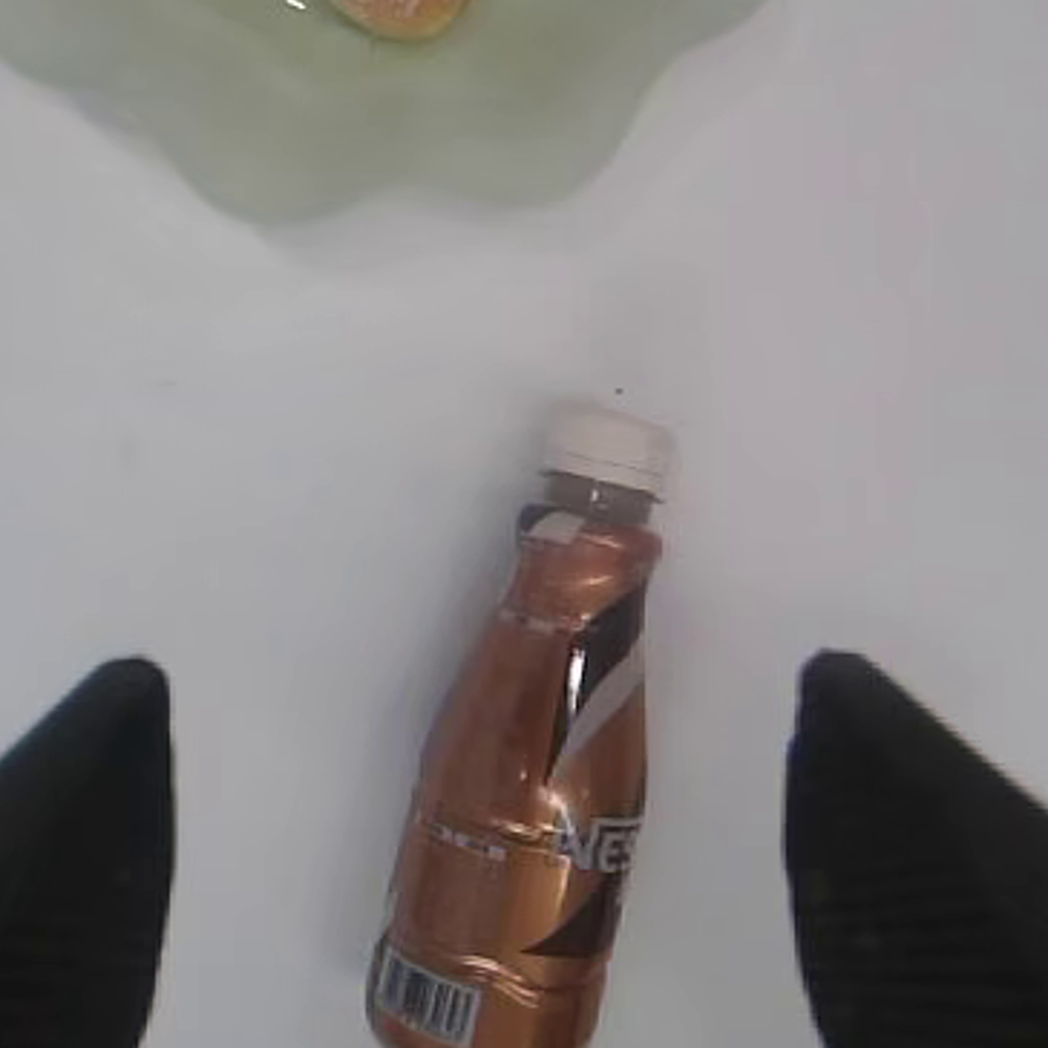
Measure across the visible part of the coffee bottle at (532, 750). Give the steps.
True span ≈ 5.4 cm
Edge pixels: (433, 729), (646, 776)
Apparent span = √((646 − 433)² + (776 − 729)²) = 218 px
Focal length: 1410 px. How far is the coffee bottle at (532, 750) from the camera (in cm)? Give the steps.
Distance = focal length × true span ÷ apparent span = 1410 × 5.4 ÷ 218 = 34.9 cm
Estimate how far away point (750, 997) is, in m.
0.391
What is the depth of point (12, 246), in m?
0.392
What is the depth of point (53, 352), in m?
0.391
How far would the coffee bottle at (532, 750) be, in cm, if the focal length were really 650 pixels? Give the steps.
Distance = focal length × true span ÷ apparent span = 650 × 5.4 ÷ 218 = 16.1 cm
